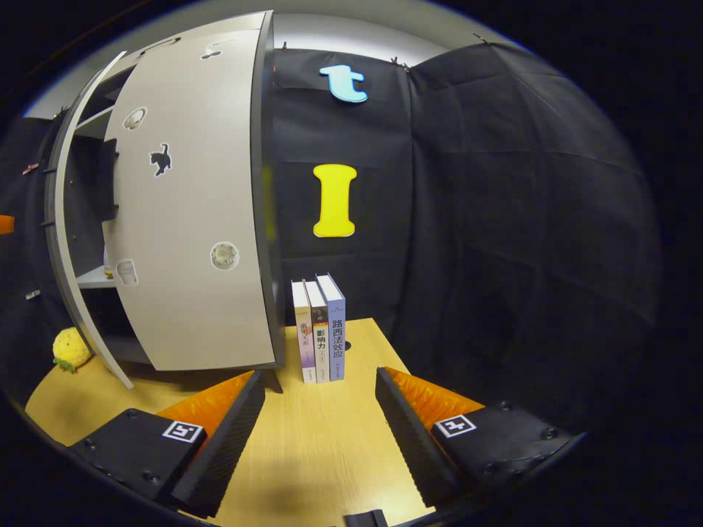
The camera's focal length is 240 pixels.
(1) So how far away from us is the books at x=320, y=329 in this picture?
Solution: Looks like 46.6cm.
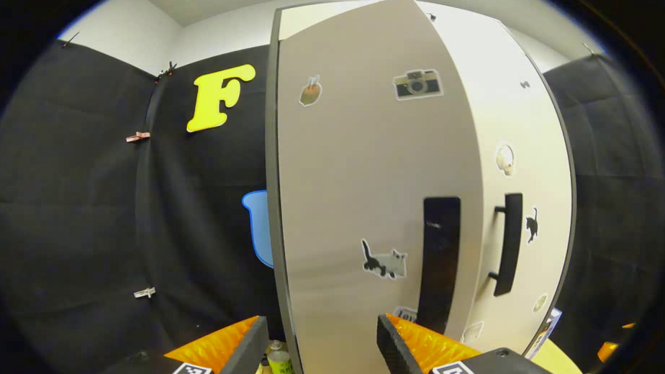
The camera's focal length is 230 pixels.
(2) So how far away from us is the bottle at x=280, y=365 in this picture?
Solution: Looks like 40.3cm.
